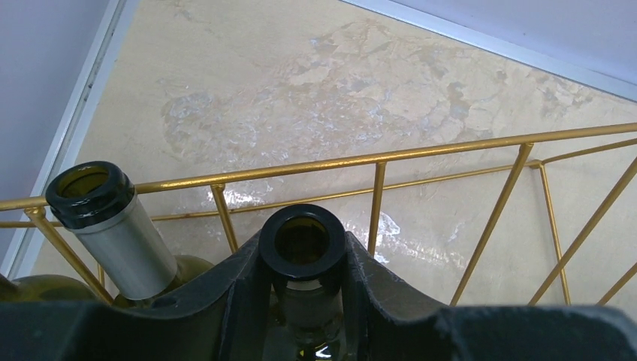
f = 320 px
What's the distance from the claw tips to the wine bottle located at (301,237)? 1.1 cm
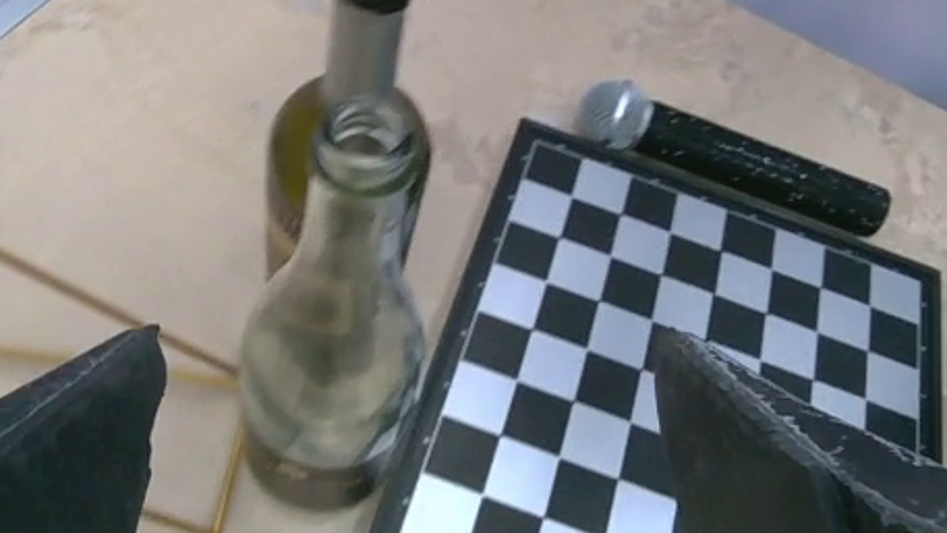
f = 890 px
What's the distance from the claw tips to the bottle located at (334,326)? 18.1 cm
